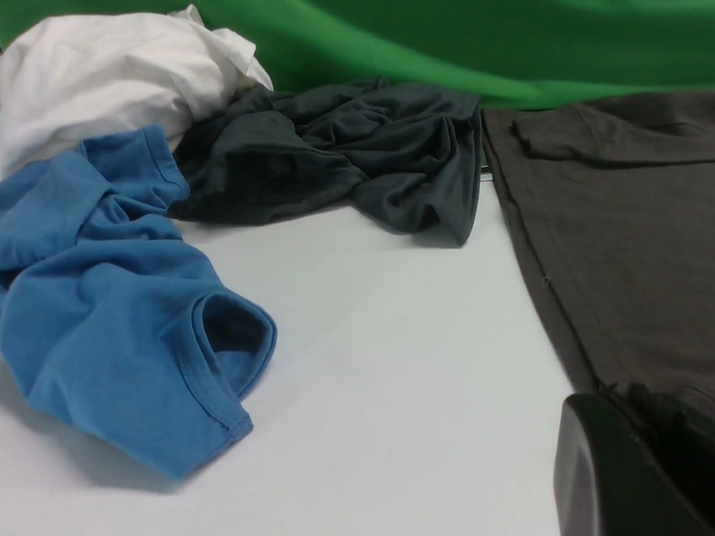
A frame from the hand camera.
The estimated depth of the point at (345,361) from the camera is 37.3 cm.
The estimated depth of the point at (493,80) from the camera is 62.6 cm.
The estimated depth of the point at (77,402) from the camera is 32.2 cm.
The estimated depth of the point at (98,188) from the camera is 44.8 cm.
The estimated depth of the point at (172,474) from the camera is 30.5 cm.
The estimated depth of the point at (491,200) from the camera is 50.9 cm.
